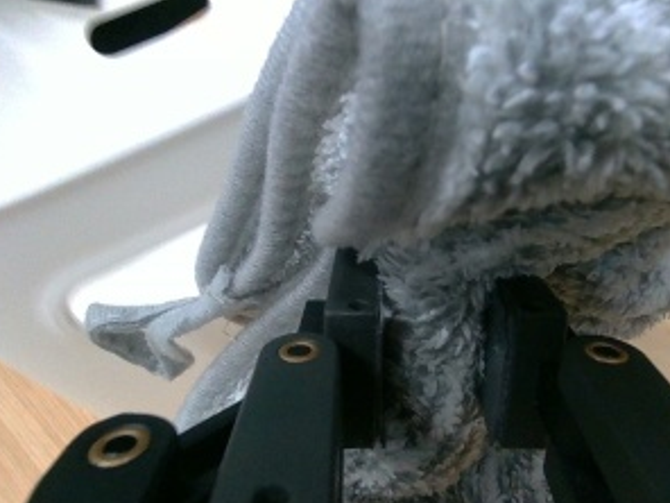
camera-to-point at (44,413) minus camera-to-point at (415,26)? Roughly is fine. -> 21 centimetres
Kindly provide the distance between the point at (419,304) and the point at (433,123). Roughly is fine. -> 3 centimetres
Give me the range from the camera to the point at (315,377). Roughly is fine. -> 7 centimetres
